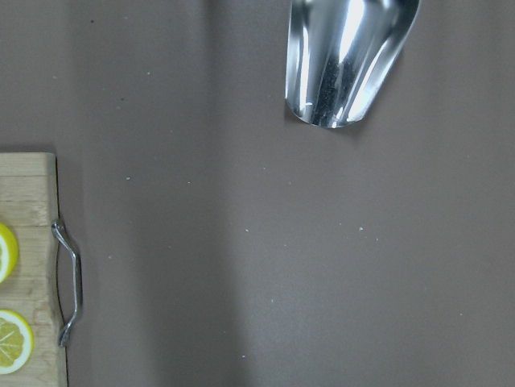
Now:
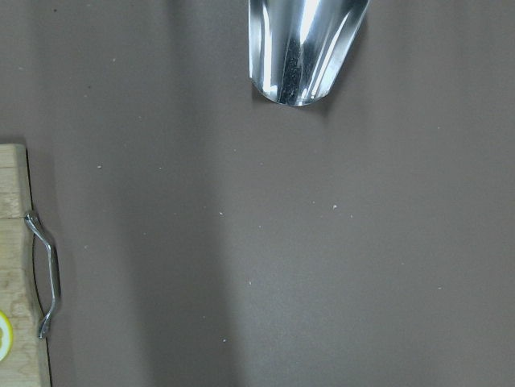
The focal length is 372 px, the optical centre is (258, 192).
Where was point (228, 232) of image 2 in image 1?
[253, 249]
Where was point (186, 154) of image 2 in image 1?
[215, 170]
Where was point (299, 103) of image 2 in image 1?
[332, 125]
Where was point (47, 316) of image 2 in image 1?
[69, 325]
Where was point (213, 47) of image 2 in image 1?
[248, 64]
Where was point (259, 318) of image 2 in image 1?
[280, 336]
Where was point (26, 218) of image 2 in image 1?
[53, 227]
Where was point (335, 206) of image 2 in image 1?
[361, 229]
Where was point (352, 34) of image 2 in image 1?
[389, 60]
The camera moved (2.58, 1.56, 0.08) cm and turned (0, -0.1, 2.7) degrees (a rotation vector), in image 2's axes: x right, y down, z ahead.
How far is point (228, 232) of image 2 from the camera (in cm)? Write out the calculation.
Same point in image 1: (253, 249)
Lens distortion: small
Corrected for the turn = (253, 249) rotated by (0, 0.1, -2.7) degrees = (256, 249)
Shift in x = 256 - 228 = 28 px
Pixels from centre = 256 - 258 = -2 px
Depth = (focal length * move right - pixels from centre * move ahead) / shift = (372 * 2.58 - (-2) * 0.08) / 28 = (959.76 - (-0.16)) / 28 = 959.92 / 28 = 34.3 cm
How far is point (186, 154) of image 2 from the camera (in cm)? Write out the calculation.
Same point in image 1: (215, 170)
Lens distortion: small
Corrected for the turn = (215, 170) rotated by (0, 0.1, -2.7) degrees = (215, 172)
Shift in x = 215 - 186 = 29 px
Pixels from centre = 215 - 258 = -43 px
Depth = (focal length * move right - pixels from centre * move ahead) / shift = (372 * 2.58 - (-43) * 0.08) / 29 = (959.76 - (-3.44)) / 29 = 963.2 / 29 = 33.2 cm
